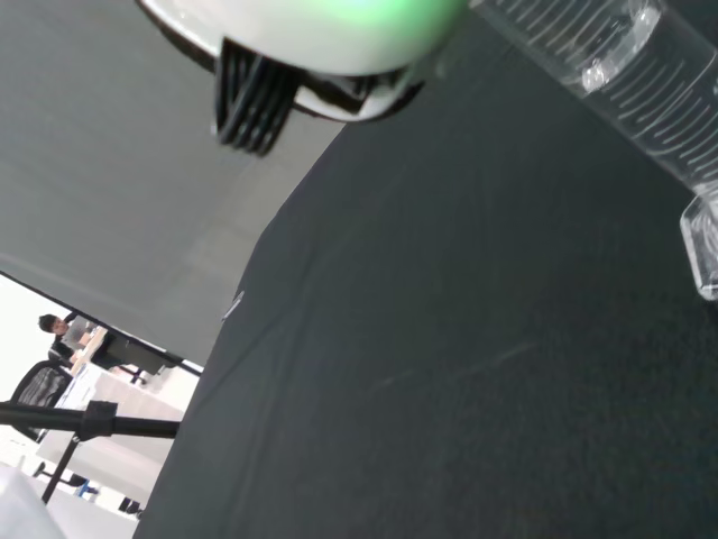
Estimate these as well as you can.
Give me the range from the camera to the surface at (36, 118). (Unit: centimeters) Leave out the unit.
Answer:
161
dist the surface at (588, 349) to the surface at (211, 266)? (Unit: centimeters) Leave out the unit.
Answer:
186
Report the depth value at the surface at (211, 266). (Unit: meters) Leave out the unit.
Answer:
2.00
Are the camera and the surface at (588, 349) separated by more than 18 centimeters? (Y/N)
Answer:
Y.
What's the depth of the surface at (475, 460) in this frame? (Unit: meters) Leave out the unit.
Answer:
0.24
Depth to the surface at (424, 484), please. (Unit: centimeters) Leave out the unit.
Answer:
26
